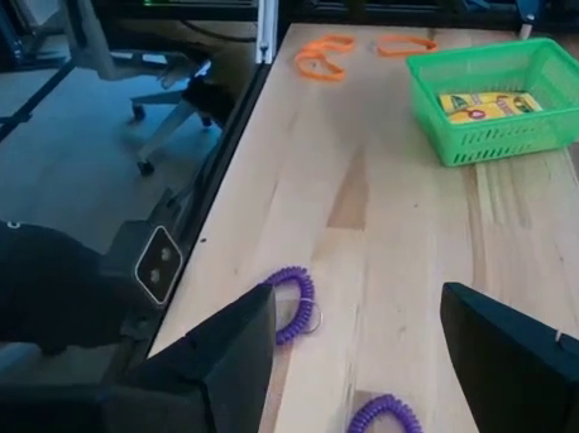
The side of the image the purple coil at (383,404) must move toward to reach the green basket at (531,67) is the right.
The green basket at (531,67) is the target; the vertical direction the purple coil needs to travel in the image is up.
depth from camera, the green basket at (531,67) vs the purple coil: farther
